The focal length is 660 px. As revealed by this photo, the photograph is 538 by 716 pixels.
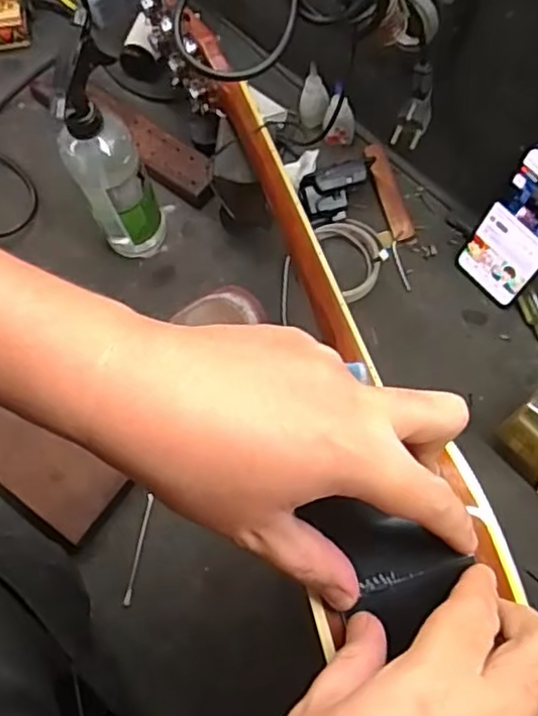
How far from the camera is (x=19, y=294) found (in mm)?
274

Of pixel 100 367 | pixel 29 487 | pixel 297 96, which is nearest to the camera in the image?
pixel 100 367

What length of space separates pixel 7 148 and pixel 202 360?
62.9 centimetres

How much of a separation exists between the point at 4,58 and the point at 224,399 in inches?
29.50

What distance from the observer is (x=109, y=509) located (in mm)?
633

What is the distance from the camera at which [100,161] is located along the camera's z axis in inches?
23.43

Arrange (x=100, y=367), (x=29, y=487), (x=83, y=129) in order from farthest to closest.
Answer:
1. (x=29, y=487)
2. (x=83, y=129)
3. (x=100, y=367)

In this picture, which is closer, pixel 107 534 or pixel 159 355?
pixel 159 355

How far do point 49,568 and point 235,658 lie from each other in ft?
0.632

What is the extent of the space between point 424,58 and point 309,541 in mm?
453

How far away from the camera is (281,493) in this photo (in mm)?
265

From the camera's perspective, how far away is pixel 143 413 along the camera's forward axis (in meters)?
0.254

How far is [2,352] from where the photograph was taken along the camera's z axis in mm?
261

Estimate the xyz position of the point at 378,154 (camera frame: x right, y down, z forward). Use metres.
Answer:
(0.117, -0.217, 0.720)

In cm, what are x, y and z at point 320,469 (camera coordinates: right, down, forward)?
(2.0, 4.4, 26.2)

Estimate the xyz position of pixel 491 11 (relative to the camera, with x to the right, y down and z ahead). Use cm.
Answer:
(17.0, -26.4, 51.5)

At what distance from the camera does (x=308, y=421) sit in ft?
0.869

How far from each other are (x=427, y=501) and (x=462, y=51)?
0.431m

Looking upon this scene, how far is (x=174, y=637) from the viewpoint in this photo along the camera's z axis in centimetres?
59.5

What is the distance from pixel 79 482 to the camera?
62.7 cm

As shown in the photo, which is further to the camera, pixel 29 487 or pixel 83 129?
pixel 29 487

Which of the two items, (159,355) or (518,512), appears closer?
(159,355)

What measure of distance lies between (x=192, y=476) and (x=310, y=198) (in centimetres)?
49.8
